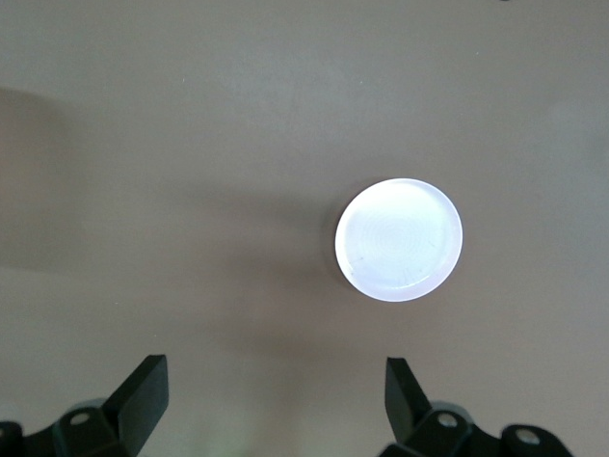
Q1. camera to pixel (581, 175) distance pls
Use inches. Leave out the unit.
A1. 21.3

Q2. Given pixel (311, 412) and pixel (386, 86), return the one farther from the camera.
A2. pixel (311, 412)

Q3. In this image, is pixel (164, 273) over 10 in away from the camera? Return a boolean.
A3. true

Q4. How far is pixel (581, 175) located from pixel (164, 273), in inches? Leave out the unit.
A4. 25.0

Q5. At what distance from the camera does pixel (162, 210) appear, in inches? Leave out the unit.
A5. 21.4

Q6. Tell me the distance between the camera and pixel (169, 85). Use inches. Leave out the unit.
A6. 20.0

Q7. What's the z-distance of pixel (449, 134) from the camera, in inches? Leave out the unit.
A7. 20.7

